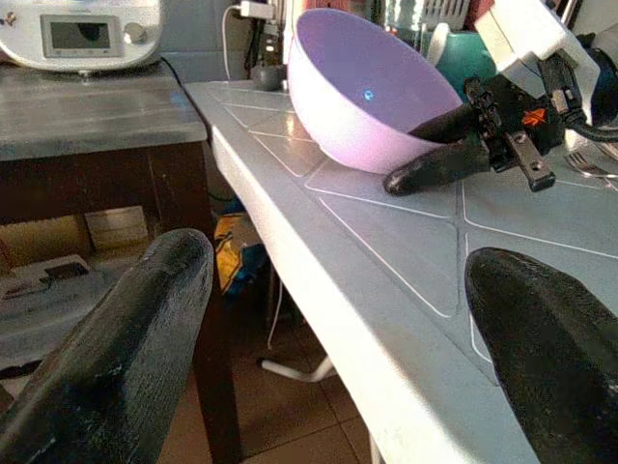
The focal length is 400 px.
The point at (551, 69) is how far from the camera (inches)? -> approximately 7.6 in
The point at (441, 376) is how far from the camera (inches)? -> approximately 5.4 in
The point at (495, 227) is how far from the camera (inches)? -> approximately 9.2 in
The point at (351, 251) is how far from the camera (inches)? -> approximately 8.2 in
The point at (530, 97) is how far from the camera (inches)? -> approximately 8.7 in
